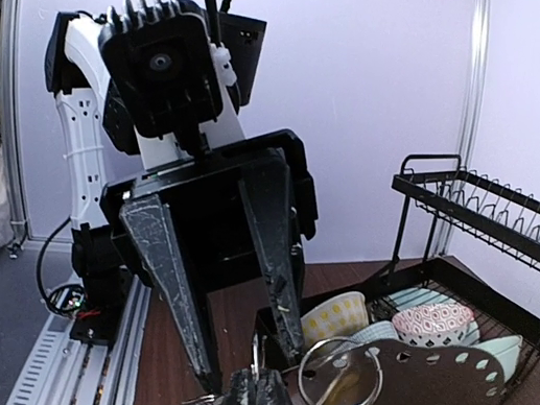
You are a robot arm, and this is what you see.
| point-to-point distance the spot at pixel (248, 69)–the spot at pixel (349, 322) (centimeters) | 31 |
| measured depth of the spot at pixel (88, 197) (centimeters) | 43 |
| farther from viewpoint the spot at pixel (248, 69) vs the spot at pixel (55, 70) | spot at pixel (55, 70) |
